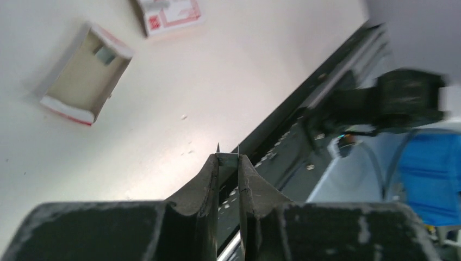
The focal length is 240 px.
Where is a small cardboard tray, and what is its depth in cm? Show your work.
Position in the image: (81, 76)
Endpoints: (64, 116), (115, 38)
Size in pixels = √((115 - 64)² + (116 - 38)²) = 93 px
True size ≈ 7.8 cm
Distance from the camera = focal length × true size / size in pixels = 240 × 7.8 / 93 = 20.1 cm
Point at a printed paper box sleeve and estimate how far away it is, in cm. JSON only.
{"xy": [169, 12], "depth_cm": 22.5}
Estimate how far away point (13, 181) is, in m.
0.17
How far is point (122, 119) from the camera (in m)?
0.21
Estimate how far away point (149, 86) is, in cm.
22.8
